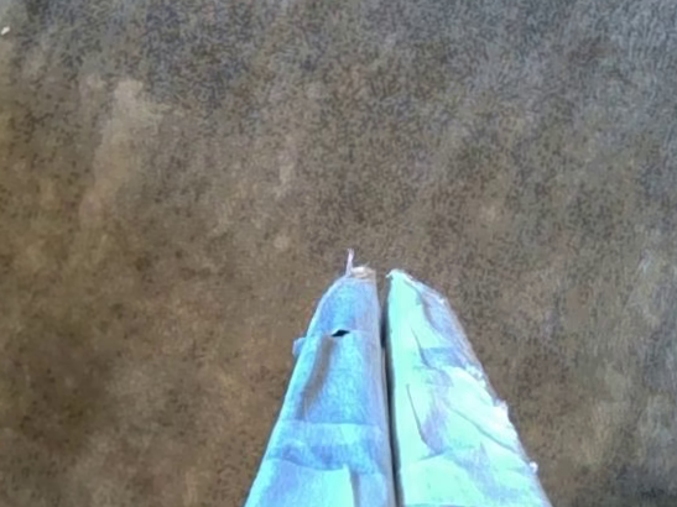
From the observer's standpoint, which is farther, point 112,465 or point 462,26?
point 462,26

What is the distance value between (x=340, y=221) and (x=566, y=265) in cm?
16.5

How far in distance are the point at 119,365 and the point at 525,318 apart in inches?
11.55

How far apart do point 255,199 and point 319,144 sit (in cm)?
6.1

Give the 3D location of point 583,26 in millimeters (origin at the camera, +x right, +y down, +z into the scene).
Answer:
(174, -161, 603)

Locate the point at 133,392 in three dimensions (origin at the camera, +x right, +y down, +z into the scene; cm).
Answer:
(-14.8, 10.0, 55.9)

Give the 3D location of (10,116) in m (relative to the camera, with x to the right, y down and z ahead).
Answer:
(-0.234, -0.096, 0.570)

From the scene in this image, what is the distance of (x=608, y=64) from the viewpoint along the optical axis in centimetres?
60.2

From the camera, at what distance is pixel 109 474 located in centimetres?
55.3

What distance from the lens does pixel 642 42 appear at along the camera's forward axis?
0.61 metres

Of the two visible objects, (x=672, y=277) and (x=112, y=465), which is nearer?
(x=112, y=465)

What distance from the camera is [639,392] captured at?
0.59 metres

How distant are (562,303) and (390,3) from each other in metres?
0.25

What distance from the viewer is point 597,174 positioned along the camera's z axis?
0.59 meters

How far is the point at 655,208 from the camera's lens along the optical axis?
596 mm

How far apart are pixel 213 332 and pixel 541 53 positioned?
309 millimetres

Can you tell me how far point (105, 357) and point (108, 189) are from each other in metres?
0.12

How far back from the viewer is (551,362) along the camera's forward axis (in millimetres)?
583

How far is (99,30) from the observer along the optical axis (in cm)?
58.0

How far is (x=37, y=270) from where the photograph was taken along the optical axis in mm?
562
